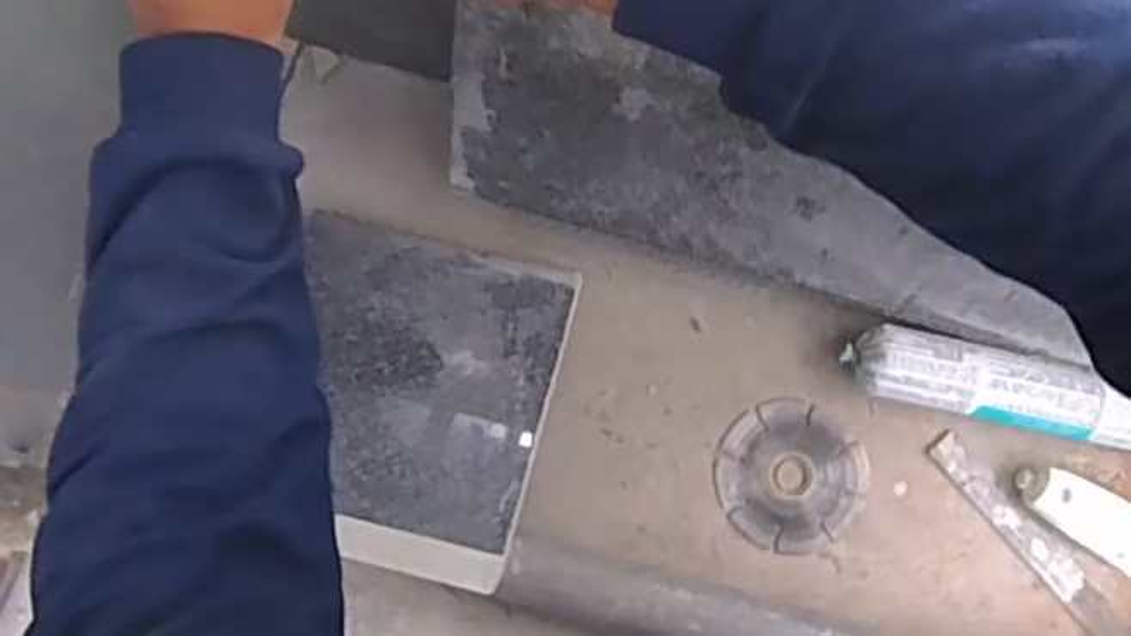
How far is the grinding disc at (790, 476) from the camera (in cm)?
68.8
